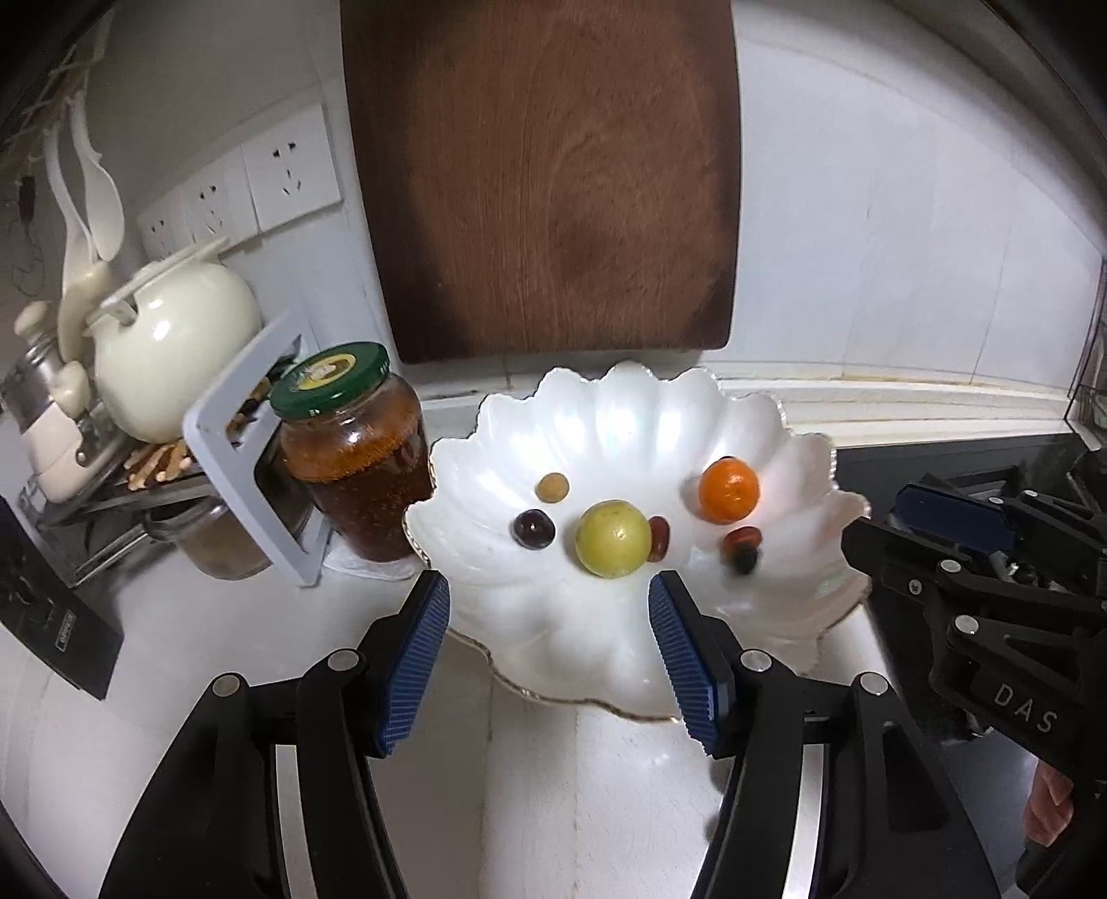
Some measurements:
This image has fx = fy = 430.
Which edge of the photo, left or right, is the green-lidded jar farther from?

right

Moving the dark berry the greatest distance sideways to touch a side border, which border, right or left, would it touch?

left

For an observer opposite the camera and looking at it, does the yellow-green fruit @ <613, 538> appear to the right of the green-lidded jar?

no

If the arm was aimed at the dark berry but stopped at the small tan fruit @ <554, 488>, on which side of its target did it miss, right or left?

left

